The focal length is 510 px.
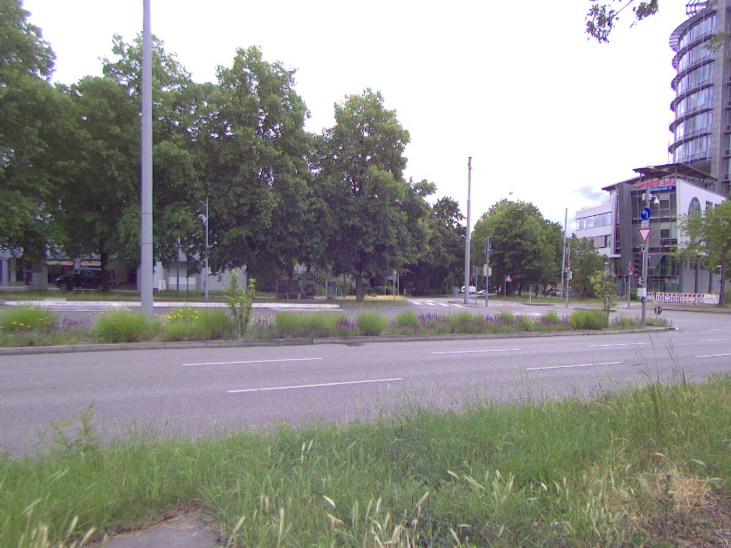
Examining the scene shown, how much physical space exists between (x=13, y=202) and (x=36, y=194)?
1.70 meters

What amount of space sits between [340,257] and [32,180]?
67.9 ft

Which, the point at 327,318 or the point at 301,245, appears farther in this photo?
the point at 301,245

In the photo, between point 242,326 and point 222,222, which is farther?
point 222,222

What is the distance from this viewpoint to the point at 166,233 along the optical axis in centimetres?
2965

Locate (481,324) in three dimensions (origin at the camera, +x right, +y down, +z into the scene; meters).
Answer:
(4.16, 1.75, 18.46)

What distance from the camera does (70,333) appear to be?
12529mm

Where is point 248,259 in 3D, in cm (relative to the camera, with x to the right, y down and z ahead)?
(-764, -89, 3344)

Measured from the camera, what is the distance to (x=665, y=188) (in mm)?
64843

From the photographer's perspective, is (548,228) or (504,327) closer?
(504,327)

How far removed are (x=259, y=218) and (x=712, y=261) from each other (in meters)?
50.4

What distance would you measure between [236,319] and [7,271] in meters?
44.7

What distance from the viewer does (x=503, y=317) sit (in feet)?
67.2

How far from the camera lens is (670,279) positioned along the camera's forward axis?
73455 millimetres

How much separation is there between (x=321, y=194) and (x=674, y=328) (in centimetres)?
2167

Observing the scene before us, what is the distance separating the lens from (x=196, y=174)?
105ft

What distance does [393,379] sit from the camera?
838cm

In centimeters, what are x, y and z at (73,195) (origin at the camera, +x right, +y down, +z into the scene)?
(-1761, -454, 3099)

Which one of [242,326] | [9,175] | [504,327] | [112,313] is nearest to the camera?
[112,313]

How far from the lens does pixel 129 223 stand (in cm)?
2821

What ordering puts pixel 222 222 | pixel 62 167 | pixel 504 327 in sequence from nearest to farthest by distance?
pixel 504 327 → pixel 62 167 → pixel 222 222

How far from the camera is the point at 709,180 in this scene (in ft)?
259

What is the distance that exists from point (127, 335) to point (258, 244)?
21302 millimetres
